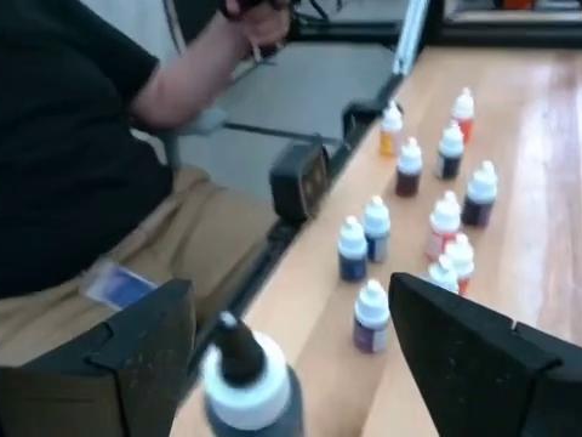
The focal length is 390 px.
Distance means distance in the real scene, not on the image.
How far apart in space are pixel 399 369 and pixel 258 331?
8.5 centimetres

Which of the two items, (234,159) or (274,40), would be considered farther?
(234,159)

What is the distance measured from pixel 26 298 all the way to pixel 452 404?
1.975ft

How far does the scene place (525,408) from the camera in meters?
0.064

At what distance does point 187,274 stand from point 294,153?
0.390 metres

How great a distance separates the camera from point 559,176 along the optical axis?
0.342 meters

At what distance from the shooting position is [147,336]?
0.224 ft

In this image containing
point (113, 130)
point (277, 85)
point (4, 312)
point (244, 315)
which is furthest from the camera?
point (277, 85)

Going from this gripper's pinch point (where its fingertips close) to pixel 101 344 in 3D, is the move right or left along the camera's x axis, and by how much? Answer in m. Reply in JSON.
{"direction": "left", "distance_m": 0.033}

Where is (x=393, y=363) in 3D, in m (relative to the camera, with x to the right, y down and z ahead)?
(0.057, 0.081, 0.224)

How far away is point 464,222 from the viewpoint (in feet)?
1.002

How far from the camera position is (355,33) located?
2.151 ft

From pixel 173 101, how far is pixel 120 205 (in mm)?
267

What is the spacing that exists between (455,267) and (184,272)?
19.16 inches

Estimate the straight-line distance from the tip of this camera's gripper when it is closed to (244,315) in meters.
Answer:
0.157

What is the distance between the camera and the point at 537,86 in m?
0.474

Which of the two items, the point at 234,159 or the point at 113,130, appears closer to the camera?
the point at 113,130

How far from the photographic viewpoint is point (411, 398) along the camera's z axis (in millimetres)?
208

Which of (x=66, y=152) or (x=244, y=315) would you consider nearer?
(x=244, y=315)

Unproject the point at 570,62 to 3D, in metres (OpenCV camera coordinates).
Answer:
(0.343, -0.192, 0.513)

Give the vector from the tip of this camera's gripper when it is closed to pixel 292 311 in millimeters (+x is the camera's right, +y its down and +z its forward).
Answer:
(0, 41, 147)

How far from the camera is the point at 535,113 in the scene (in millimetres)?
425

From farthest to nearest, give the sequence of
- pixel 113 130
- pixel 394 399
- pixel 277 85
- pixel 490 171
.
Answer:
pixel 277 85
pixel 113 130
pixel 490 171
pixel 394 399

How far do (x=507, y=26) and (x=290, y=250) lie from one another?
527 millimetres

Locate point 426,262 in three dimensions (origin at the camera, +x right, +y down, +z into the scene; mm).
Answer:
(93, 31, 281)

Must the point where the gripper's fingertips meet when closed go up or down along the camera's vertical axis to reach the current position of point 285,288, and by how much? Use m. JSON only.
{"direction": "down", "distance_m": 0.029}

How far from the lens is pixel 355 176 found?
1.205 feet
